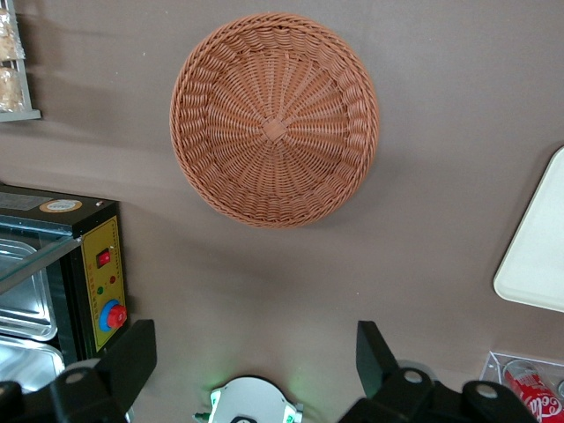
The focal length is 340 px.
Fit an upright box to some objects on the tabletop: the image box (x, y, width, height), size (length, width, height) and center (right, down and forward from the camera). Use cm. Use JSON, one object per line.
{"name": "round wicker basket", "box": [170, 13, 208, 214], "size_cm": [28.3, 28.1, 5.5], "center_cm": [-1.4, -12.2, 50.2]}

